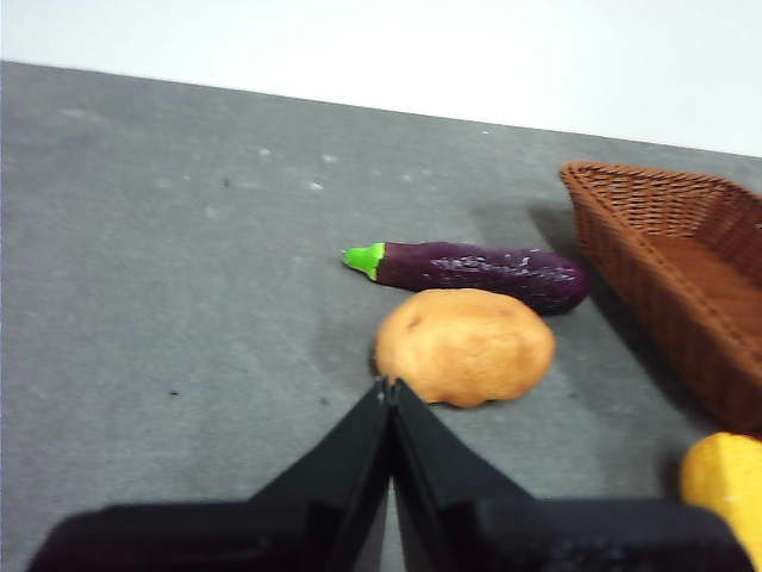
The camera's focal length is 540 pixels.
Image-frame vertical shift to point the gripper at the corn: Down.
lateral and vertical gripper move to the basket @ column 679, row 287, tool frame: Right: 6.7 inches, then down: 1.6 inches.
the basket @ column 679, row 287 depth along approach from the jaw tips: 7.3 inches.
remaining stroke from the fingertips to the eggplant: 9.1 inches.
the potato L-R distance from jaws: Right: 1.4 inches.
